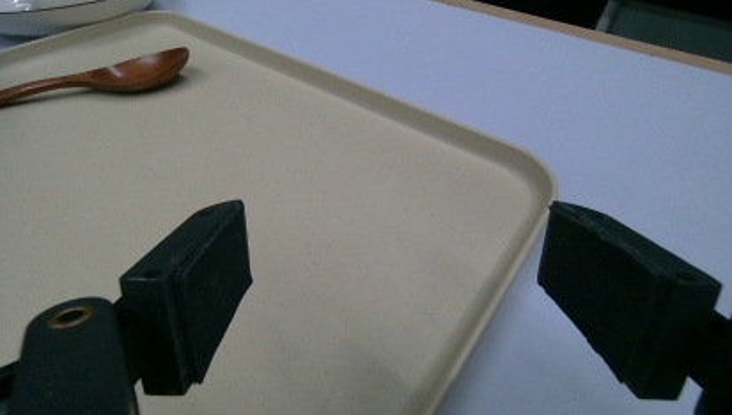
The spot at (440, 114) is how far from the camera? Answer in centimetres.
around 24.5 cm
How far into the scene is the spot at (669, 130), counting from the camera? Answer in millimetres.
around 262 mm
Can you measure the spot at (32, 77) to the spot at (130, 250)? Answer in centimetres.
around 19.6 cm
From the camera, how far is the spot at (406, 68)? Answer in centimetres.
around 29.8 cm
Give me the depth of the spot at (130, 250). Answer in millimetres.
around 181 mm
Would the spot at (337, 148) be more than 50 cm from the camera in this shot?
no
